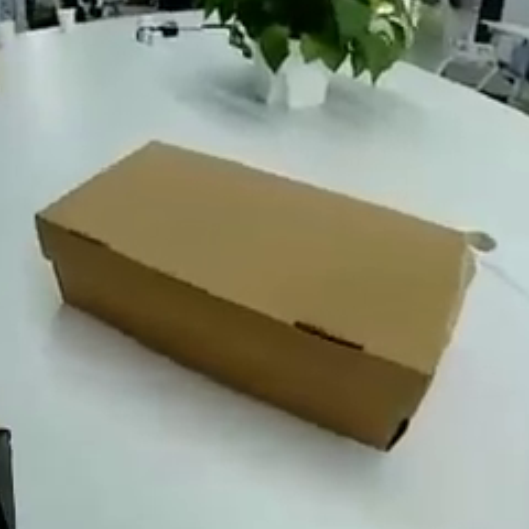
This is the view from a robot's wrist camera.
[request] For my lab report, what is the width of the box at pixel <314, 298> in mm? Roughly is fine. Reply in plain English.
[reply] Best guess: 162 mm.
[request] Tell which is farther away: the potted green plant at pixel <305, 12> or the box at pixel <314, 298>. Reply in plain English.
[reply] The potted green plant, I'd say.
